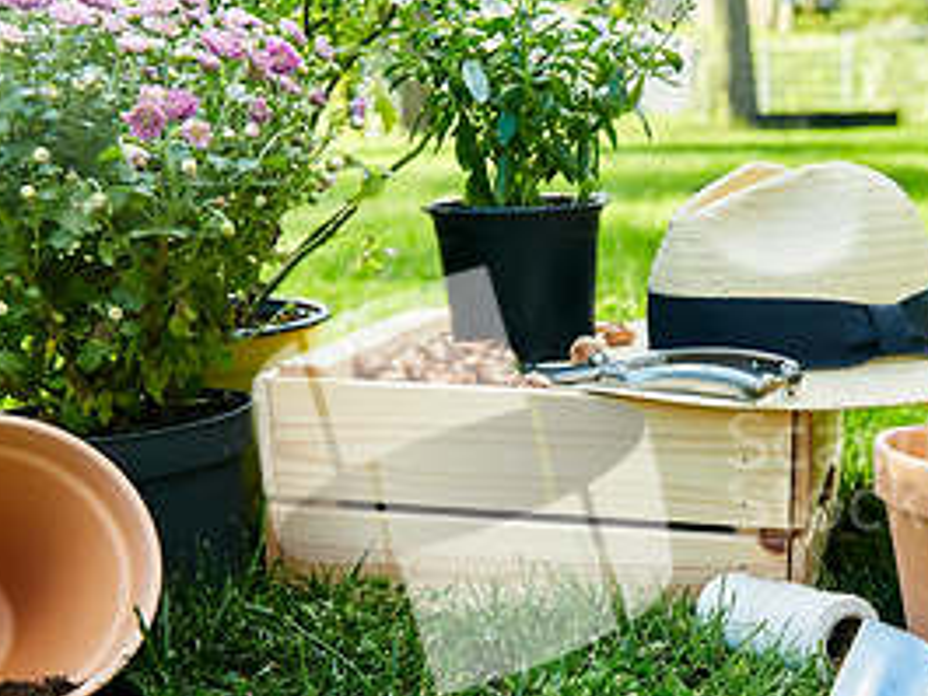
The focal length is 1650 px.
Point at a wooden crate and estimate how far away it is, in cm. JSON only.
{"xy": [530, 480], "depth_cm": 101.9}
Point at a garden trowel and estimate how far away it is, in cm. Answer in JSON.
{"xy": [915, 687], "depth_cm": 83.4}
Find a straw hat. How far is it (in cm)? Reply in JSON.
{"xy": [810, 285], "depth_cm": 102.3}
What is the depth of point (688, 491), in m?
1.001
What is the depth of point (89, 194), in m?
0.900
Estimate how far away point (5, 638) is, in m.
0.933
